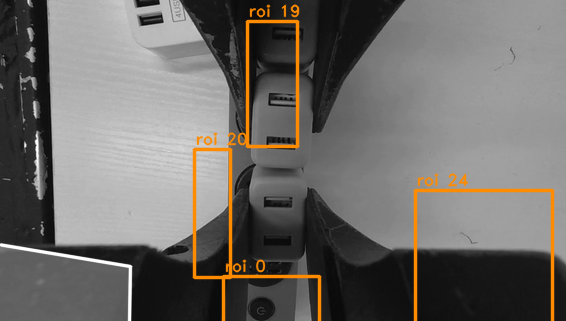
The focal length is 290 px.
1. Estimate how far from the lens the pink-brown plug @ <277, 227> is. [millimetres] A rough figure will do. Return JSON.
{"value_mm": 129}
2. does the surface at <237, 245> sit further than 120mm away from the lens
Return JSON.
{"value": false}
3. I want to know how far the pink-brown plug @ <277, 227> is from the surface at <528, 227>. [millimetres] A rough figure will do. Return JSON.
{"value_mm": 216}
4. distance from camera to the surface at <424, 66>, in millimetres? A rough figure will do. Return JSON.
{"value_mm": 196}
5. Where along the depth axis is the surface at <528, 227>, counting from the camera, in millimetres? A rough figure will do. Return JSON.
{"value_mm": 222}
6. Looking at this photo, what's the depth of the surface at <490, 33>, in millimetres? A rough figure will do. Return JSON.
{"value_mm": 194}
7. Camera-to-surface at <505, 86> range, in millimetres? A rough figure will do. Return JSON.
{"value_mm": 201}
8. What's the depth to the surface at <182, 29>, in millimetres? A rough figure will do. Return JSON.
{"value_mm": 155}
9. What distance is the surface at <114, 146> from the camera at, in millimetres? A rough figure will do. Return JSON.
{"value_mm": 195}
